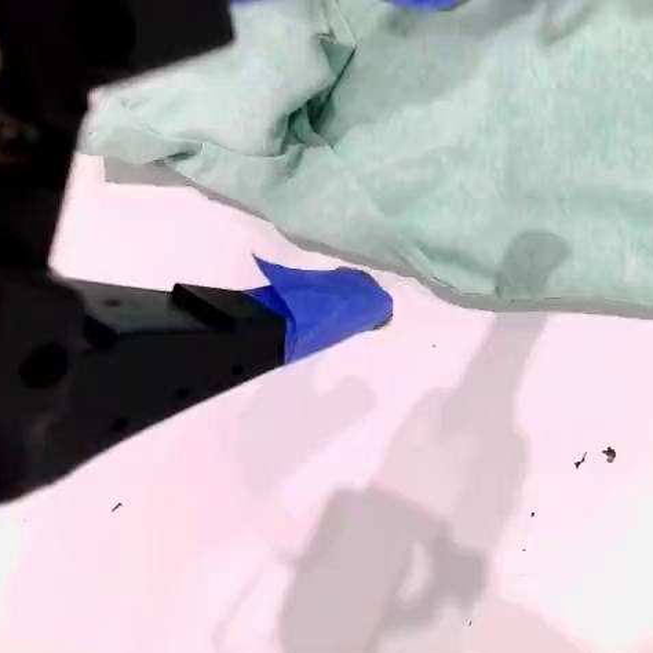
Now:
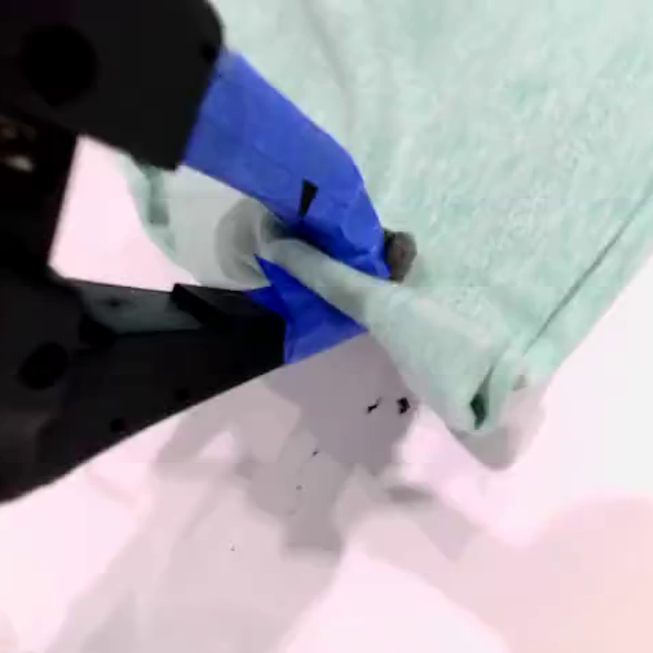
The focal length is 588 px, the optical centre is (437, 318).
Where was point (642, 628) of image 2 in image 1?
out of view
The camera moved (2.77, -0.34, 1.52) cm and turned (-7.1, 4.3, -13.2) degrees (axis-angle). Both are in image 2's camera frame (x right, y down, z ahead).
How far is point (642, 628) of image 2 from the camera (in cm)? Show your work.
In image 1: out of view, so can't triangulate
Estimated depth ≈ 8.9 cm
